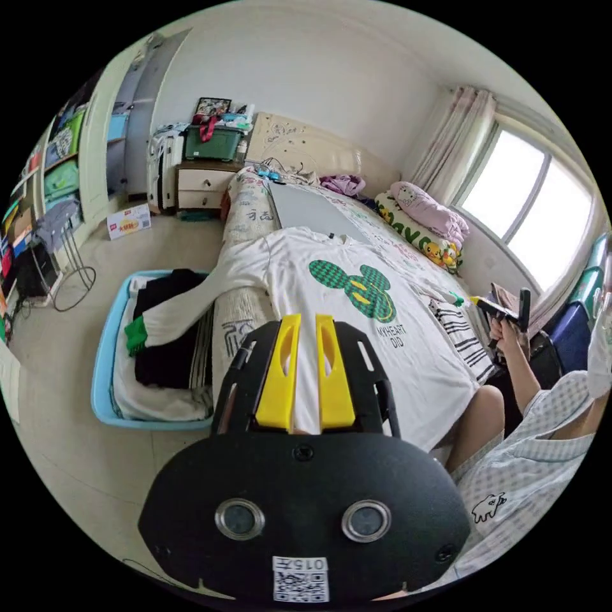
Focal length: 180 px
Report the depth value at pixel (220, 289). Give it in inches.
16.2
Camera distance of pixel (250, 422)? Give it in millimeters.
60
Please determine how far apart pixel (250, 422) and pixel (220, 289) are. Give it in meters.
0.415
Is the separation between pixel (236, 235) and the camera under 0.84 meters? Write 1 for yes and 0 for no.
1
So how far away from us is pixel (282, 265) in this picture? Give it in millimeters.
510
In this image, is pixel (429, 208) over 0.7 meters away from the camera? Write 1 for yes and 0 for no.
1
